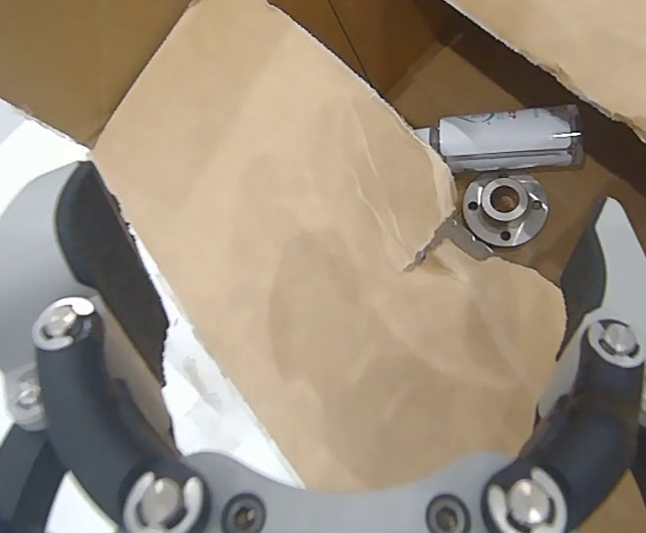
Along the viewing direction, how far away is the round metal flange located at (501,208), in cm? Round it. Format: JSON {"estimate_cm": 32}
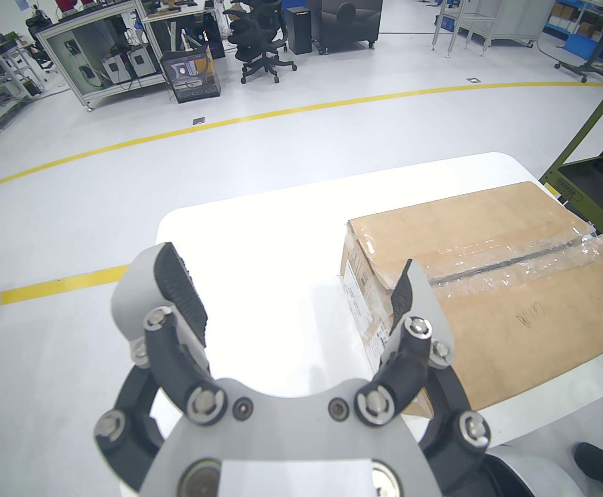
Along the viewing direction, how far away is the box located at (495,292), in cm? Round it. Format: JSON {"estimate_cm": 24}
